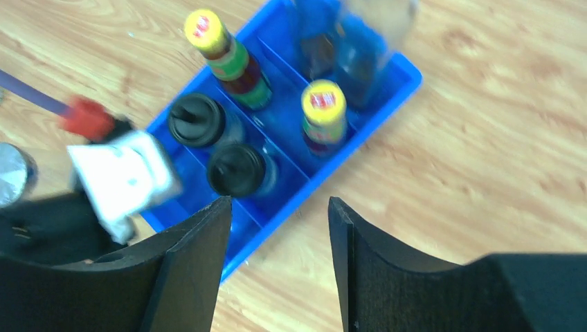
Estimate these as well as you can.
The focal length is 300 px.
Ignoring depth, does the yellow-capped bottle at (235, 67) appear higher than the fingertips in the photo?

yes

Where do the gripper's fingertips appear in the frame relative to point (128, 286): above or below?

above

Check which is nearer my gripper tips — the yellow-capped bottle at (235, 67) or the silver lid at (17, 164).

yellow-capped bottle

